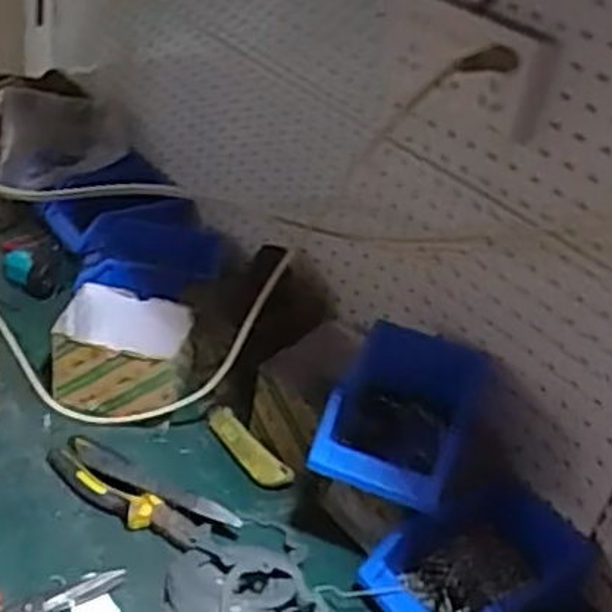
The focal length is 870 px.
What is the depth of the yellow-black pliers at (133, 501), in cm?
85.3
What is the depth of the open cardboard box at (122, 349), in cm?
98.0
